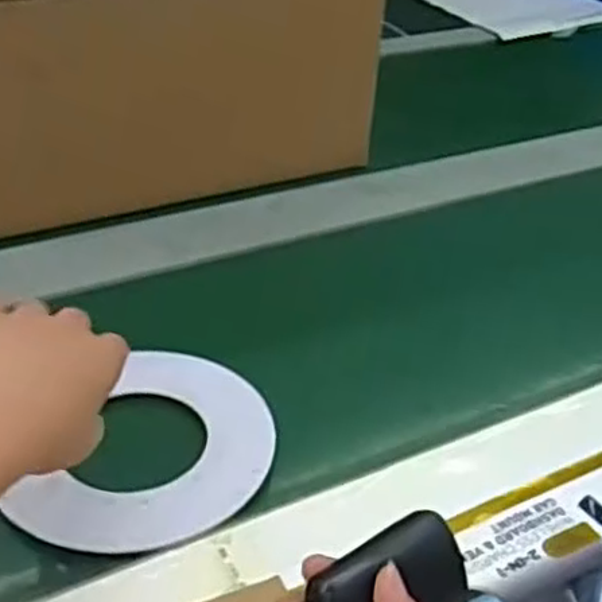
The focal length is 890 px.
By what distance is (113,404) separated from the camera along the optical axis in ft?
2.17

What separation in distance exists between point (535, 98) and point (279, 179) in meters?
0.69

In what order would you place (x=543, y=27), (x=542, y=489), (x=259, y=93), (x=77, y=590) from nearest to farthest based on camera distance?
(x=77, y=590) < (x=542, y=489) < (x=259, y=93) < (x=543, y=27)

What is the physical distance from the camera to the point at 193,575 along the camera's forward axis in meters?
0.55

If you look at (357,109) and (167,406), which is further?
(357,109)

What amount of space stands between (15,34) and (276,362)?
386 millimetres

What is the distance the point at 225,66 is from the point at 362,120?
0.591 feet

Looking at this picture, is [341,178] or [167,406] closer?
[167,406]

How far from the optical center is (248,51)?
880mm

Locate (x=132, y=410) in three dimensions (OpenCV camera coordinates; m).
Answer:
(-0.123, 0.080, 0.659)

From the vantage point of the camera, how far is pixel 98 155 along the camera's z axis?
33.71 inches

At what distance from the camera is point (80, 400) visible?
47.5 cm

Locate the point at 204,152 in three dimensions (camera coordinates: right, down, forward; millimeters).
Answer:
(-95, -145, 905)

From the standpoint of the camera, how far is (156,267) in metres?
0.88

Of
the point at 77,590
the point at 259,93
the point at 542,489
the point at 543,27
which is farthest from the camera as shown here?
the point at 543,27

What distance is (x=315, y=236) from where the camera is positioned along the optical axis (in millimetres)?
939

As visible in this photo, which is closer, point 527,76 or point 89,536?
point 89,536

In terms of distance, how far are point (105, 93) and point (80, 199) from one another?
104 millimetres

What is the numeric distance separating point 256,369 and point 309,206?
0.602 ft

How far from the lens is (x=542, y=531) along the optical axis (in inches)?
22.92

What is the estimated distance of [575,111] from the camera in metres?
1.48

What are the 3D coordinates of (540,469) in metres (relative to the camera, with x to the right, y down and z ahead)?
(0.176, 0.124, 0.637)

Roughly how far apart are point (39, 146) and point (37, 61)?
2.99 inches
